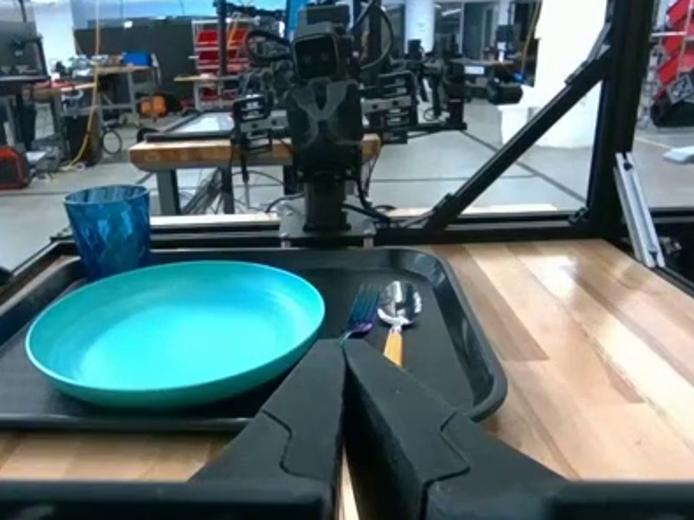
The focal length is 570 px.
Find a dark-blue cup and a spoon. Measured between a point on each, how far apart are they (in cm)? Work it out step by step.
Dark-blue cup: pixel (108, 209), depth ≈ 57.3 cm
Spoon: pixel (401, 301), depth ≈ 59.0 cm
Difference across the image ≈ 31.3 cm
Depth difference = 59.0 − 57.3 = 1.7 cm
Straight-line distance = √(difference across the image² + depth difference²) = √(31.3² + 1.7²) = 31.3 cm
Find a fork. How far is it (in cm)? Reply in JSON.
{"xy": [362, 317], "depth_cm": 56.1}
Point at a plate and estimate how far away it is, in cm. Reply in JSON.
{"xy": [174, 334], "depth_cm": 53.6}
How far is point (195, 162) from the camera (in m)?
1.767
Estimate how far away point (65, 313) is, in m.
0.521
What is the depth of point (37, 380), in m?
0.477
